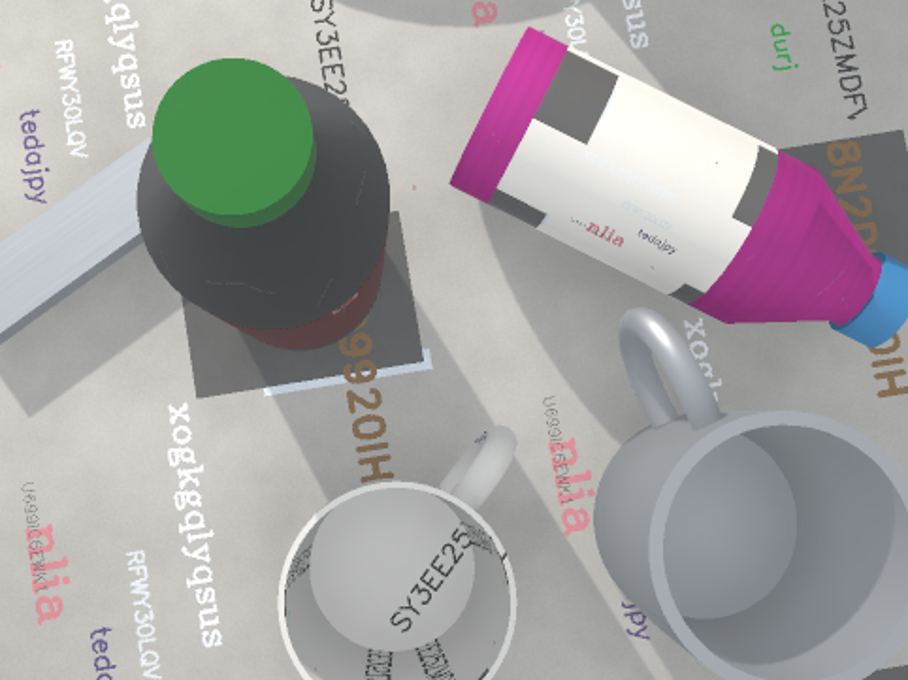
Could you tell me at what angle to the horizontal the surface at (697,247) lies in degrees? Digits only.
38
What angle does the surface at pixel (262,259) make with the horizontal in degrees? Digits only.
64
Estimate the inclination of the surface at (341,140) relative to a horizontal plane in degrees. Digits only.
64
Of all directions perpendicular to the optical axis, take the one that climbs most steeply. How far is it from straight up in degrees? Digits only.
84
